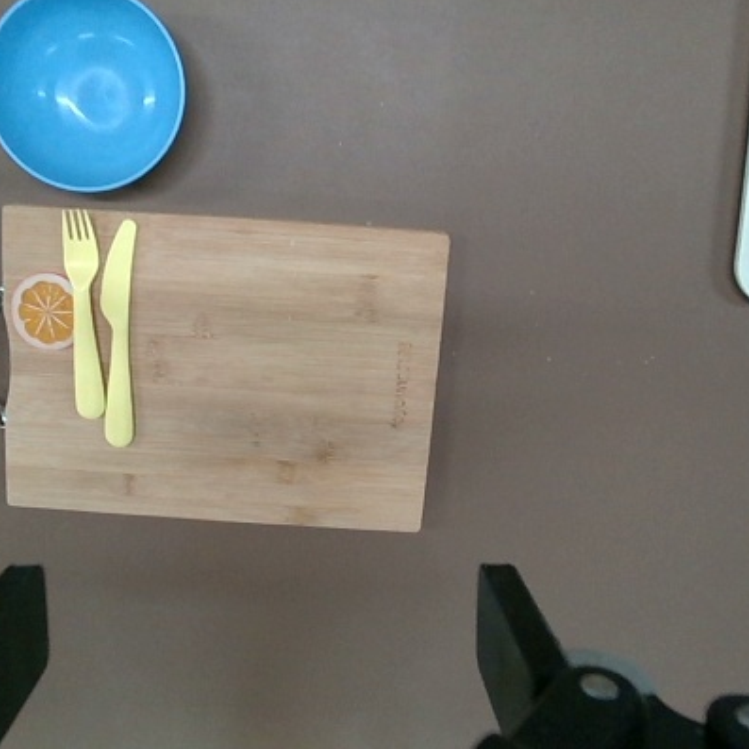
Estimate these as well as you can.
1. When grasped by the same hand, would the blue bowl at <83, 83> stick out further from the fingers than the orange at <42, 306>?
yes
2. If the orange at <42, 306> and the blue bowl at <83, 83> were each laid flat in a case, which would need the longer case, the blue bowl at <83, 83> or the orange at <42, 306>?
the blue bowl
